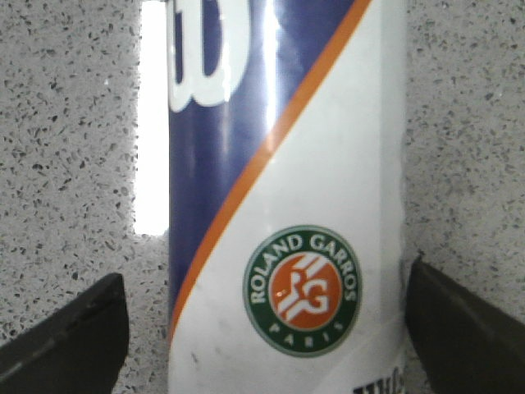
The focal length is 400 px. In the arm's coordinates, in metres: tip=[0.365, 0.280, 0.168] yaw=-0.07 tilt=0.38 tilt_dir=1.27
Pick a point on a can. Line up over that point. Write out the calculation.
Can: at (287, 88)
Going straight down, the gripper lands at: (268, 297)
Gap right in the picture ≈ 0.001 m
Gap up in the picture ≈ 0.051 m
Picture right, in the arm's axes = (cos(yaw), sin(yaw)) = (cos(-0.07), sin(-0.07)) = (0.998, -0.070)
Picture up, in the arm's axes = (-sin(yaw), cos(yaw)) = (0.070, 0.998)
Move = gap right · picture right + gap up · picture up = 0.001 · (0.998, -0.070) + 0.051 · (0.070, 0.998) = (0.005, 0.051) m
Goal = tip + move = (0.365, 0.280) + (0.005, 0.051) = (0.370, 0.331) m
Length of the move = √(0.005² + 0.051²) = 0.051 m
Lined up before moving (within 0.02 m)? 0.051 ≥ 0.02, so no
